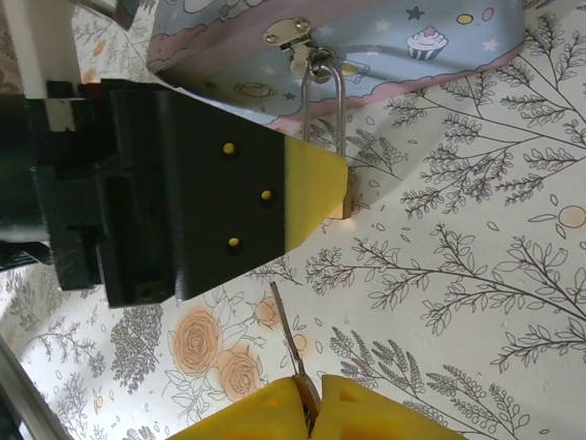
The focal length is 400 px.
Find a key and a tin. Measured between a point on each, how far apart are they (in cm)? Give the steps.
Key: pixel (287, 323), depth ≈ 20.6 cm
Tin: pixel (424, 31), depth ≈ 16.5 cm
Offset in the image plane ≈ 14.1 cm
Depth offset = 20.6 - 16.5 = 4.1 cm
Straight-line distance = √(offset in the image plane² + depth offset²) = √(14.1² + 4.1²) = 14.7 cm
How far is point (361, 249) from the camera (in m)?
0.198
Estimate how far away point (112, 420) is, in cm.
26.8
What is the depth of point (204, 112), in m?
0.105
